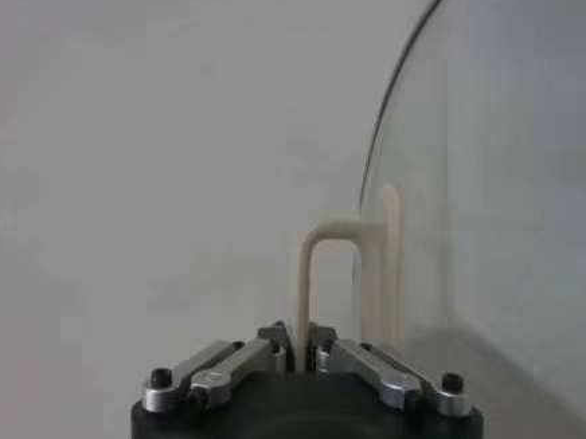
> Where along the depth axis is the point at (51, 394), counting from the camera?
55.6 cm, roughly.
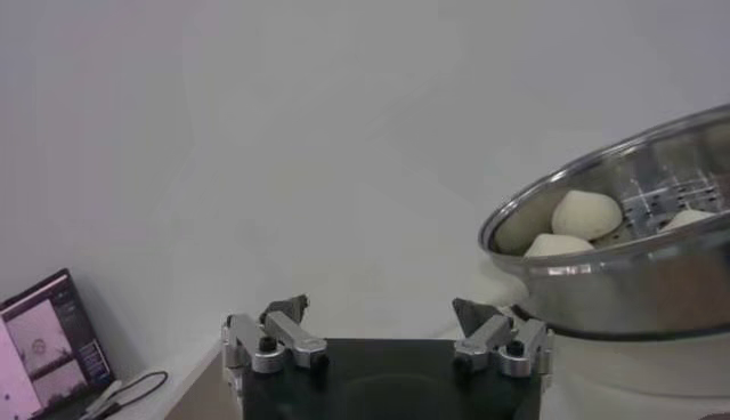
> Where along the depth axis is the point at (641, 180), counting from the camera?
42.7 cm, roughly.
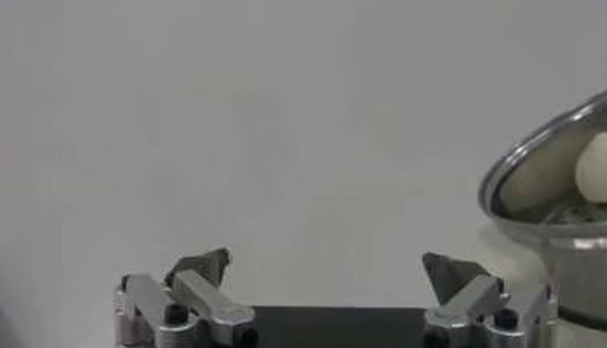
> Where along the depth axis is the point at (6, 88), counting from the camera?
72.9 cm, roughly.
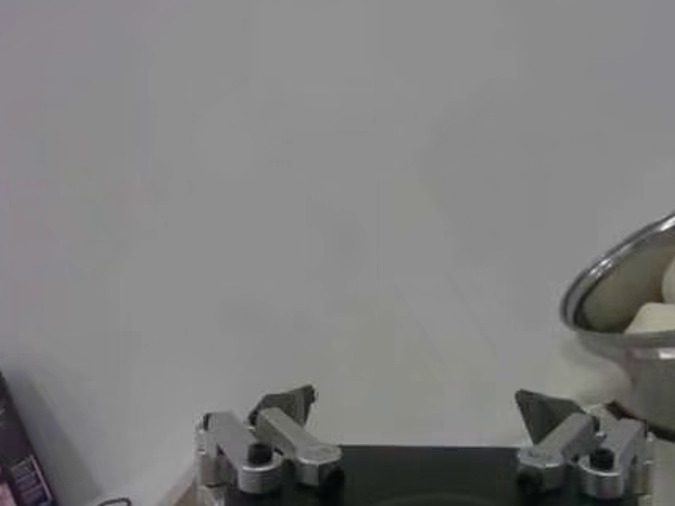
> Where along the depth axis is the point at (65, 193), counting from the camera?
77.2 cm, roughly.
